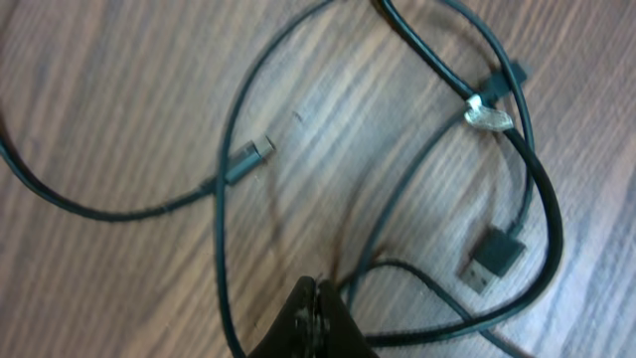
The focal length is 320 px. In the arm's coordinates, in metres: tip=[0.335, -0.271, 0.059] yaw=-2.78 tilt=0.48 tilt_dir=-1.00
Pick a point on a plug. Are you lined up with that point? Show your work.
Plug: at (498, 250)
Where the gripper would land: (331, 250)
Error right in the picture ≈ 0.075 m
Error up in the picture ≈ 0.004 m
Picture right, in the arm's axes = (cos(yaw), sin(yaw)) = (cos(-2.78), sin(-2.78)) = (-0.935, -0.354)
Picture up, in the arm's axes = (-sin(yaw), cos(yaw)) = (0.354, -0.935)
Move = error right × picture right + error up × picture up = 0.075 × (-0.935, -0.354) + 0.004 × (0.354, -0.935) = (-0.069, -0.030) m
Target = tip + move = (0.335, -0.271) + (-0.069, -0.030) = (0.266, -0.301) m
Distance to move = √((-0.069)² + (-0.030)²) = 0.075 m
Lined up (within 0.02 m)? 0.075 ≥ 0.02, so no
